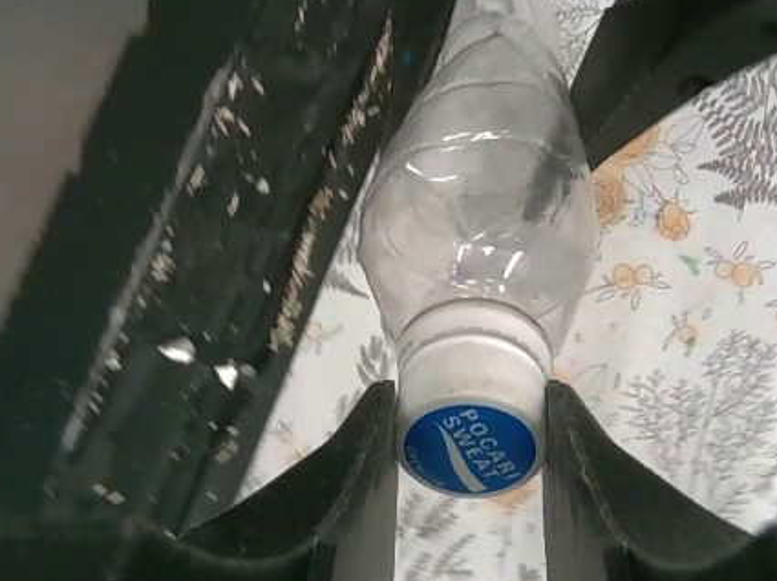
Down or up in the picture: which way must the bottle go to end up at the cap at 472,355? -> down
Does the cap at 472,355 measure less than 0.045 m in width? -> Yes.
